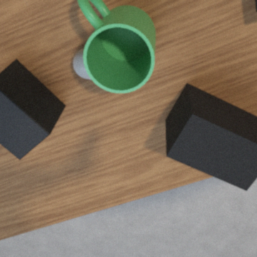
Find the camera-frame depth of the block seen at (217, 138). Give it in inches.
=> Around 14.7in.
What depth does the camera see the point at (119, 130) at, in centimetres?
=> It's about 48.0cm away.
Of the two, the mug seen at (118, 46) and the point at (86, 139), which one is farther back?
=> The point at (86, 139) is more distant.
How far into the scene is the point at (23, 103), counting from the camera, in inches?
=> 15.6in, roughly.
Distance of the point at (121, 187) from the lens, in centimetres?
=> Roughly 52.7cm.
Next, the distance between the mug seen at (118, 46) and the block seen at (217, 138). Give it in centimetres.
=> About 15.8cm apart.
